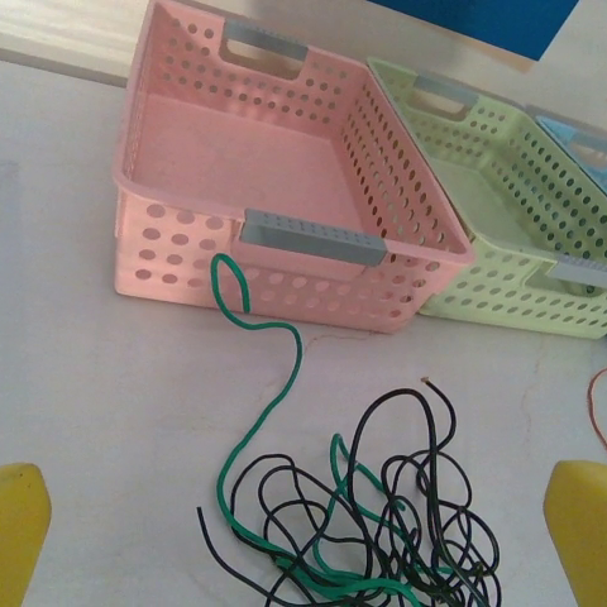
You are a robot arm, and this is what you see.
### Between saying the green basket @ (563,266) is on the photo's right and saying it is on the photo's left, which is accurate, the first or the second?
the first

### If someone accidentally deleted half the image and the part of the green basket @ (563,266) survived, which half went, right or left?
left

